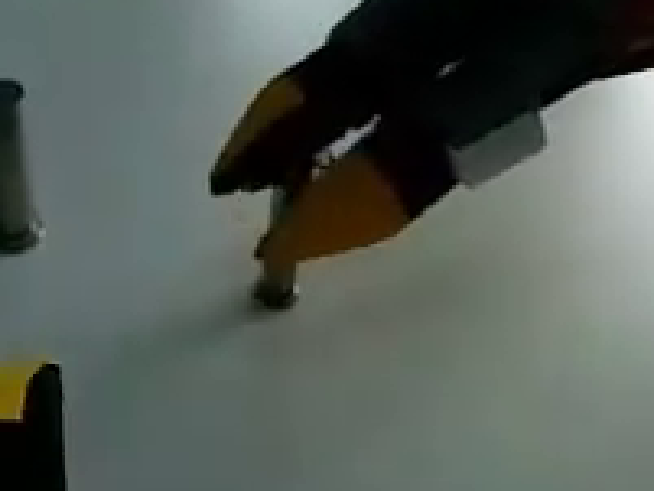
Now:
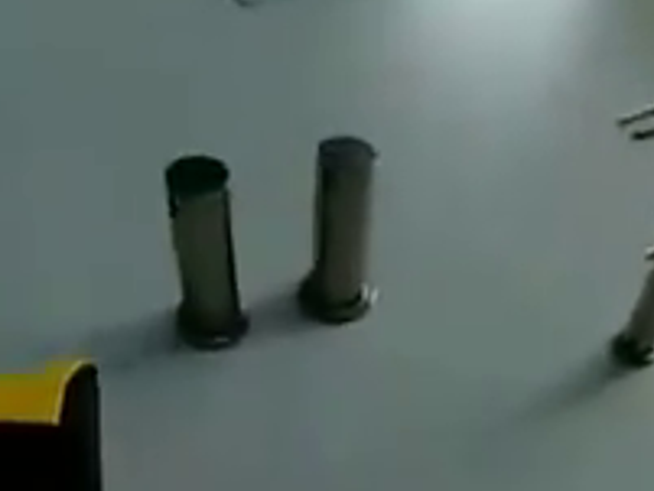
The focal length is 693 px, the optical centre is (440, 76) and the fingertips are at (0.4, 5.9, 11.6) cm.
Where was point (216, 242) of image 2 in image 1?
out of view
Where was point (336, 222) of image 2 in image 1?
out of view
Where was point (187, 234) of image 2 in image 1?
out of view
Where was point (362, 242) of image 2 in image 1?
[21, 178]
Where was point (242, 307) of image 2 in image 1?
out of view
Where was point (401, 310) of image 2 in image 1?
[69, 245]
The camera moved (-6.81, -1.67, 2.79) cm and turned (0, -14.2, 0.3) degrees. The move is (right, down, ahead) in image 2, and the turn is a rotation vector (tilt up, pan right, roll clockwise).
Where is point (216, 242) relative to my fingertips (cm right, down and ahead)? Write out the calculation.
Match in image 1: out of view, so can't triangulate
Depth ≈ 19.3 cm
Right of the camera ≈ -6.6 cm
Down from the camera ≈ 4.9 cm
From the fingertips = (right, down, depth) - fingertips = (-6.6, 4.9, 19.3) - (0.4, 5.9, 11.6) = (-7.0, -1.0, 7.7) cm
Between the fingers? no
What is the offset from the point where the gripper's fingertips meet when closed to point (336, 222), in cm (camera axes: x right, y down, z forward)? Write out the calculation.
Match in image 1: out of view, so can't triangulate
Depth ≈ 21.0 cm
Right of the camera = (x - centre x) * depth / focal length = (336 - 440) * 21.0 / 693 = -3.2 cm
Down from the camera = (y - centre y) * depth / focal length = (222 - 76) * 21.0 / 693 = 4.4 cm
From the fingertips = (right, down, depth) - fingertips = (-3.2, 4.4, 21.0) - (0.4, 5.9, 11.6) = (-3.6, -1.5, 9.4) cm
Between the fingers? no
